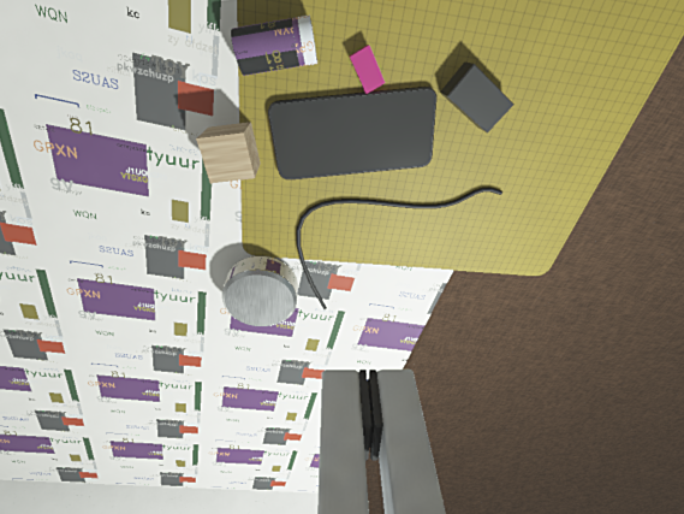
For the battery at pixel (274, 45) and the phone at pixel (354, 133), which is farther from the camera?
The phone lies farther out.
Which sits closer to the camera, the block at pixel (229, 152) or the can at pixel (260, 291), in this frame?
That would be the block.
If I'm looking through this camera, how far away is the point at (582, 368)?
1683mm or so.
I'd like to know how much farther the point at (468, 395) is than the point at (421, 343) from where the camera is.
by 246mm
